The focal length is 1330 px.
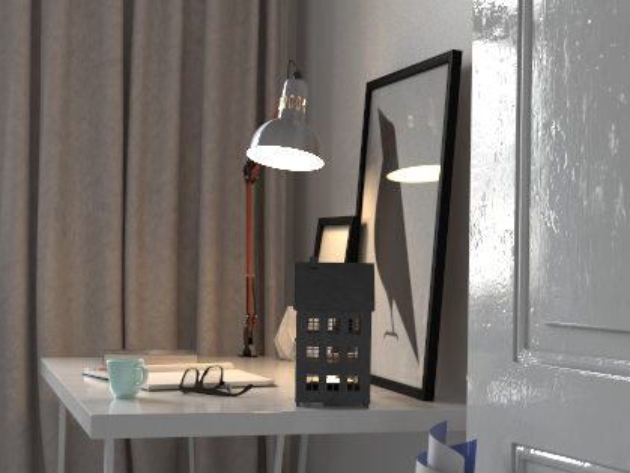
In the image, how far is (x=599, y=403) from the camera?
5.46 feet

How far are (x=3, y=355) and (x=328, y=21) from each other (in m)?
1.13

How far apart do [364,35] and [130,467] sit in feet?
4.05

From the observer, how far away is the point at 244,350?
10.6 feet

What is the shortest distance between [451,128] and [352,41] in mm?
815

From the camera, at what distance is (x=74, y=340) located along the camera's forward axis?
327 centimetres

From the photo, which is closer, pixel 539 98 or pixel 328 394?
pixel 539 98

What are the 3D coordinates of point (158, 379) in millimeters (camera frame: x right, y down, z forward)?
(-291, 266, 2483)

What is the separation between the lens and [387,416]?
2.17 m

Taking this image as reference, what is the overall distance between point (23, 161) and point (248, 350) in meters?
0.71

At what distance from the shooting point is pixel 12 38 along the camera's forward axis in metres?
3.24

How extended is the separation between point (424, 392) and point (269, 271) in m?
1.11

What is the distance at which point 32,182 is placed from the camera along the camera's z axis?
3.31 m

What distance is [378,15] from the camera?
9.51 ft

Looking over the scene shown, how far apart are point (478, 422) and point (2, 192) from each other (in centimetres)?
170

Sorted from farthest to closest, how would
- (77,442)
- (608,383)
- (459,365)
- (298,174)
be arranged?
(298,174)
(77,442)
(459,365)
(608,383)

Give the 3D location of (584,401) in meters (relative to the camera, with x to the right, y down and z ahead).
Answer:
(0.34, 0.21, 1.69)

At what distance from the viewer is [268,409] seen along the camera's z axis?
7.08 feet

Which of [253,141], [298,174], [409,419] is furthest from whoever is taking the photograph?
[298,174]

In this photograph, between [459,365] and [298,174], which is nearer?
[459,365]

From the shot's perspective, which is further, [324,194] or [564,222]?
[324,194]

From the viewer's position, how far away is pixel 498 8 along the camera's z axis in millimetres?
1895

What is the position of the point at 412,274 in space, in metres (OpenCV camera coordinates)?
(0.18, 0.07, 2.44)
